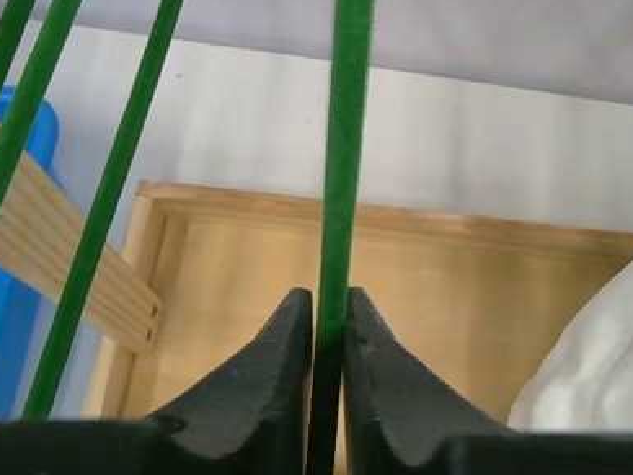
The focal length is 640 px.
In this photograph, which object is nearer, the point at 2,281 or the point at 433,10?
the point at 2,281

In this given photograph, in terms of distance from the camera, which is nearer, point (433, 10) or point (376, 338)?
point (376, 338)

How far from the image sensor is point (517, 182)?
0.62 meters

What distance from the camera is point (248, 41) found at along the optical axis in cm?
66.9

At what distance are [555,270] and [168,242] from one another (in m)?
0.35

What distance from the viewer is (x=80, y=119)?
0.64 metres

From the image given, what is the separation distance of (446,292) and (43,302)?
35.8cm

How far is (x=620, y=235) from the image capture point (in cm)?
54.6

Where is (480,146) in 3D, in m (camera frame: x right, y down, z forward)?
(0.165, -0.092, 0.633)

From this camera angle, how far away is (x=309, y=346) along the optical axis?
117mm

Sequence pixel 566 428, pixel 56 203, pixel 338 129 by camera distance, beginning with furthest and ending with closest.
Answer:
pixel 566 428, pixel 56 203, pixel 338 129

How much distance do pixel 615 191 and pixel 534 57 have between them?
0.15 metres

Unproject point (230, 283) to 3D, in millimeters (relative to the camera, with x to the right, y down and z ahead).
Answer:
(-76, 40, 578)

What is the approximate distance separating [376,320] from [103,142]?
56.8 cm

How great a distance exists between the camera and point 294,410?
0.08 metres

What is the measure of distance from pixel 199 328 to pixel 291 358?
1.566 feet

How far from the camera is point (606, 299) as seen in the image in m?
0.39

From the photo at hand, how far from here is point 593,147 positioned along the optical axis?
2.076ft

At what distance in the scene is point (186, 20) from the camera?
2.149ft

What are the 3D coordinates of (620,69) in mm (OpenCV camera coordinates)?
(302, -167, 613)

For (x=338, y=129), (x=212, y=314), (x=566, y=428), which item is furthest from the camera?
(x=212, y=314)

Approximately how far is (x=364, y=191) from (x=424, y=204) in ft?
0.20

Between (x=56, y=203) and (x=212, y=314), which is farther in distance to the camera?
(x=212, y=314)
